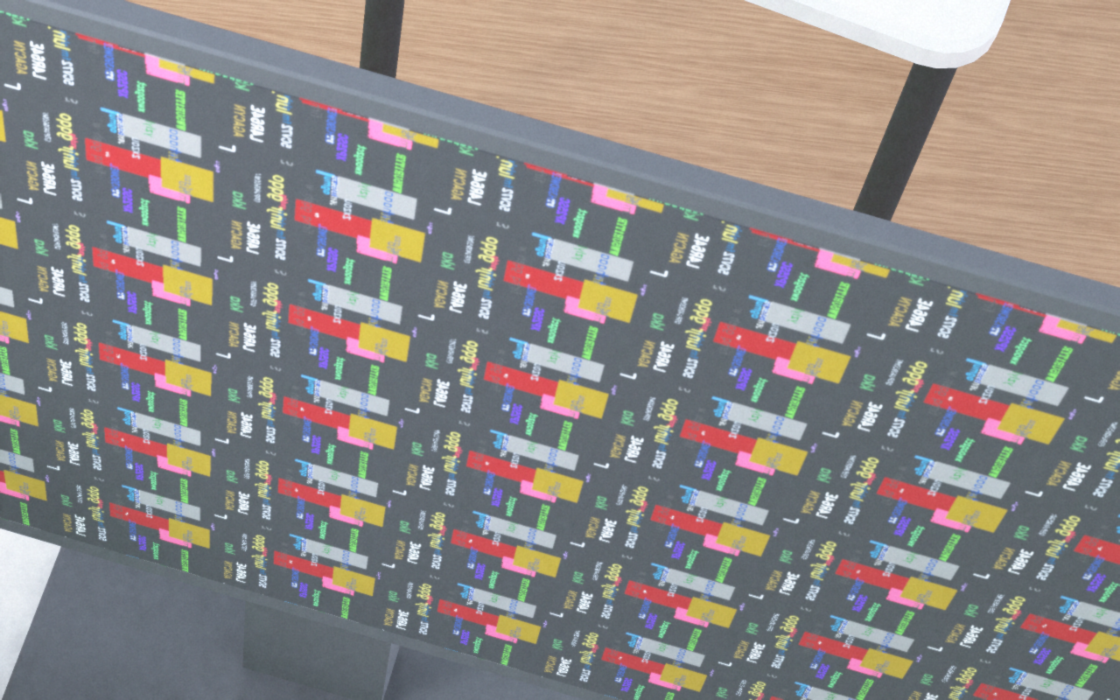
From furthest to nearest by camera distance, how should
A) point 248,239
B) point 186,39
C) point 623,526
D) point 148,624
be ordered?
point 148,624 > point 623,526 > point 248,239 > point 186,39

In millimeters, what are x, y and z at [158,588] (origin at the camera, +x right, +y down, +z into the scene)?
(-155, 92, 1072)

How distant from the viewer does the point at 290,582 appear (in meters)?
0.95

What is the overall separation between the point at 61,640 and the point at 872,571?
36.8 cm

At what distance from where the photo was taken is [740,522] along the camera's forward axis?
82.3cm

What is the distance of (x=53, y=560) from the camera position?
108.3 centimetres

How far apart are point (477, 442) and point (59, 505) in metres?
0.19

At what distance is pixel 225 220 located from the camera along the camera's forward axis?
0.75m

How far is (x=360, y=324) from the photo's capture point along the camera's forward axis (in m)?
0.78

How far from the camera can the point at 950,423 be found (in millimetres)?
740

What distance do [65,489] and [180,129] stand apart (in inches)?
9.94

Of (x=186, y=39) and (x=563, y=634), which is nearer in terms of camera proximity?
(x=186, y=39)

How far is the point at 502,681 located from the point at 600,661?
0.14 meters

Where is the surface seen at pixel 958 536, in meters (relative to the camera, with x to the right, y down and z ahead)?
(0.114, 0.053, 0.794)

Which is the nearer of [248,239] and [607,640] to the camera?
[248,239]

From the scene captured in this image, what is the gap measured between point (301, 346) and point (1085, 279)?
0.24 metres

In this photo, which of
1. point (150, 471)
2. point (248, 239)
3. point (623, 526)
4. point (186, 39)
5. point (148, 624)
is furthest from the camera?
point (148, 624)

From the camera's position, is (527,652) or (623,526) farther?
(527,652)

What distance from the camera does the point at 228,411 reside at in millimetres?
848

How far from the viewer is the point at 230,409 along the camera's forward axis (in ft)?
2.78

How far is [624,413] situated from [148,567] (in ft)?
0.85

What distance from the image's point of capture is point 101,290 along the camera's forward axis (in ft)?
2.63

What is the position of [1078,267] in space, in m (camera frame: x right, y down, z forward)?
(0.422, -0.067, 2.257)
